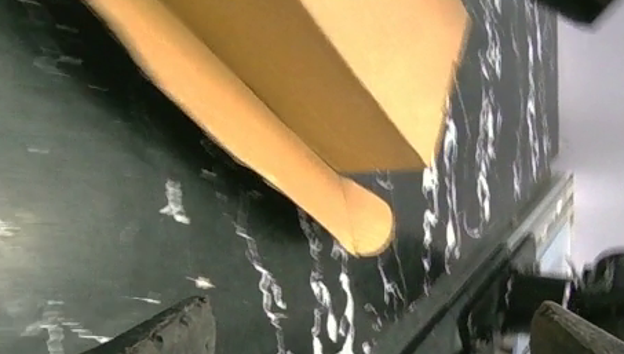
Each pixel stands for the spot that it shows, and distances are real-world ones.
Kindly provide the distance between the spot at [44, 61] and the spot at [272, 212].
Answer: ~11.6 cm
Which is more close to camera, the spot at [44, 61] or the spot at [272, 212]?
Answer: The spot at [44, 61]
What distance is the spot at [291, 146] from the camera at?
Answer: ~26.5 cm
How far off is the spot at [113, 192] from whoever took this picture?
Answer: ~20.7 cm
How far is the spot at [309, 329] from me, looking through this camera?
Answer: ~29.8 cm
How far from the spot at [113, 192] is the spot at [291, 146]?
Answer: ~8.3 cm
